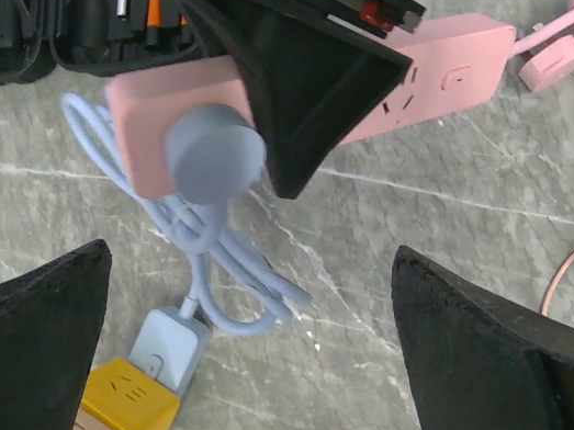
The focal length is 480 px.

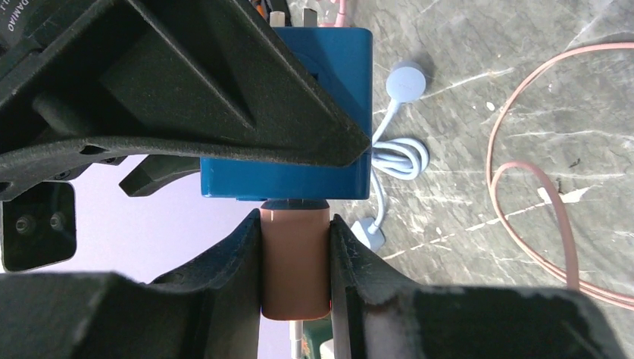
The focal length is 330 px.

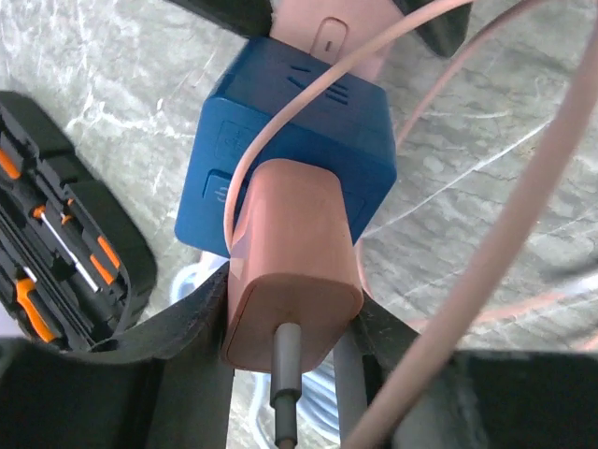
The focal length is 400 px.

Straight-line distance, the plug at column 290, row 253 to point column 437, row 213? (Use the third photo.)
The segment joining the plug at column 290, row 253 and point column 437, row 213 has a length of 127 millimeters.
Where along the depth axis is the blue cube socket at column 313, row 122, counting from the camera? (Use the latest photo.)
The z-distance from the camera to the blue cube socket at column 313, row 122 is 122 millimeters.
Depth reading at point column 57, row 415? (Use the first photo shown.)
Along the camera's viewing axis, point column 57, row 415 is 112 millimeters out.
